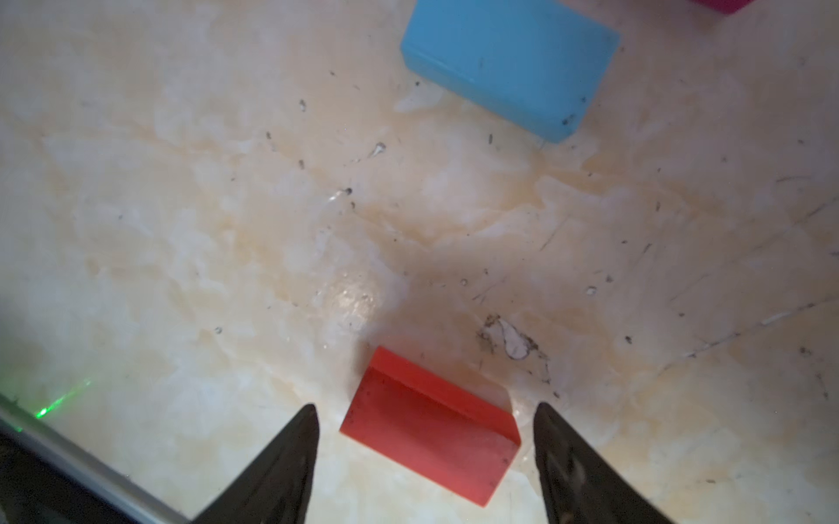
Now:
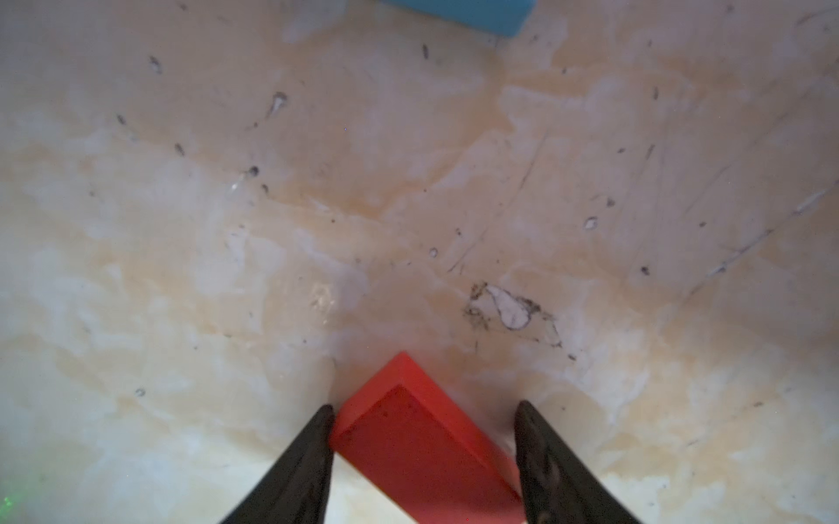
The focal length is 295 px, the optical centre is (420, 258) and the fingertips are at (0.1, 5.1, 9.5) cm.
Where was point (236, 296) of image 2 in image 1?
[309, 277]
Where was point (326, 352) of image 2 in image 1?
[364, 337]
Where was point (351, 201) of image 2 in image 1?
[412, 230]
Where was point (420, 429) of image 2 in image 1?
[423, 410]
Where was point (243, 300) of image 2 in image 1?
[314, 281]
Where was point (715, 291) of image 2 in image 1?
[686, 372]
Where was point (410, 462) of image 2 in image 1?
[410, 440]
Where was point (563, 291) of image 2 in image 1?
[558, 339]
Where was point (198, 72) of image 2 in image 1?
[329, 117]
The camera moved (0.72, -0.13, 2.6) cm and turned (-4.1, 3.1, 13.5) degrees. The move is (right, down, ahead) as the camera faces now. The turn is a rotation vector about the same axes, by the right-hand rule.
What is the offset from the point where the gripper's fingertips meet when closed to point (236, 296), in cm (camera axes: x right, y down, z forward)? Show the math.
In image 1: (309, 277)
Lens distortion: small
Corrected for the turn = (309, 277) rotated by (4.1, -3.1, -13.5) degrees = (296, 284)
Disparity in x = 296 − 236 = 60 px
Pixels from centre = 296 − 420 = -124 px
Depth = (focal length × move right − pixels from centre × move ahead) / disparity = (295 × 0.72 − (-124) × 2.6) / 60 = (212.4 − (-322.4)) / 60 = 534.8 / 60 = 8.9 cm
Right of the camera = (x − centre x) × depth / focal length = (236 − 420) × 8.9 / 295 = -5.6 cm
Down from the camera = (y − centre y) × depth / focal length = (296 − 258) × 8.9 / 295 = 1.1 cm
From the fingertips = (right, down, depth) − fingertips = (-5.6, 1.1, 8.9) − (0.1, 5.1, 9.5) = (-5.7, -4.0, -0.6) cm
If I closed now, would that point be between the fingertips? no
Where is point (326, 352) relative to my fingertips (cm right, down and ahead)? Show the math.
In image 1: (364, 337)
Lens distortion: small
Corrected for the turn = (364, 337) rotated by (4.1, -3.1, -13.5) degrees = (366, 328)
Disparity in x = 366 − 326 = 40 px
Pixels from centre = 366 − 420 = -54 px
Depth = (focal length × move right − pixels from centre × move ahead) / disparity = (295 × 0.72 − (-54) × 2.6) / 40 = (212.4 − (-140.4)) / 40 = 352.8 / 40 = 8.8 cm
Right of the camera ≈ -2.8 cm
Down from the camera ≈ 2.6 cm
From the fingertips = (right, down, depth) − fingertips = (-2.8, 2.6, 8.8) − (0.1, 5.1, 9.5) = (-2.9, -2.5, -0.7) cm
If I closed now, would that point be between the fingertips? no
